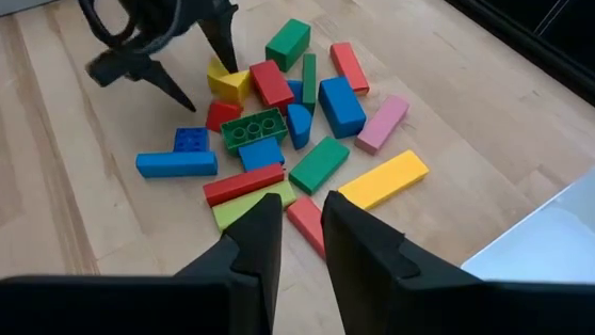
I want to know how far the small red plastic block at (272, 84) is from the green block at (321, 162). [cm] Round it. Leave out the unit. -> 10
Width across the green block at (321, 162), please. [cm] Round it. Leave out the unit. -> 3
